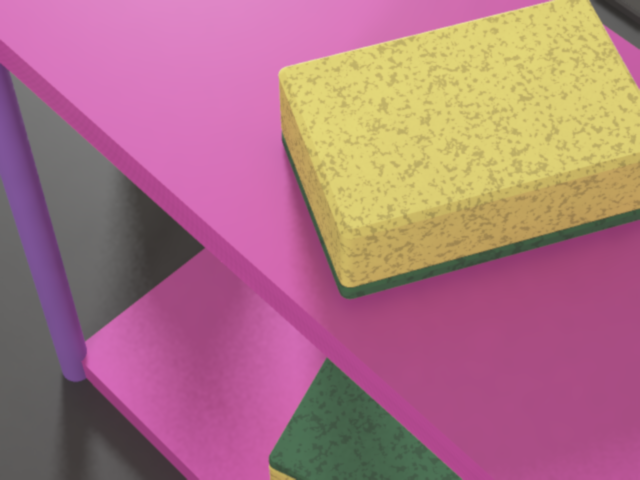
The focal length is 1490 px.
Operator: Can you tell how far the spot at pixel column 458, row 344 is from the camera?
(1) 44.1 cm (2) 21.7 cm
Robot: 1
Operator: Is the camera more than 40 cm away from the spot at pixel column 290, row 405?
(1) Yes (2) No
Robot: 1
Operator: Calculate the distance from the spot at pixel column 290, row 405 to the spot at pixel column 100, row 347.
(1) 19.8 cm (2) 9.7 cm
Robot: 2
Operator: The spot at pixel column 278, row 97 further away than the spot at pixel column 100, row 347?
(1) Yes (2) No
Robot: 2
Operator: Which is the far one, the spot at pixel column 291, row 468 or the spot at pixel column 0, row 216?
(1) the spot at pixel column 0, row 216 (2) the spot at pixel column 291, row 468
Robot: 1
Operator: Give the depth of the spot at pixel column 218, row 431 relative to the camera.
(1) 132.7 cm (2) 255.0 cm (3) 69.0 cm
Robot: 3
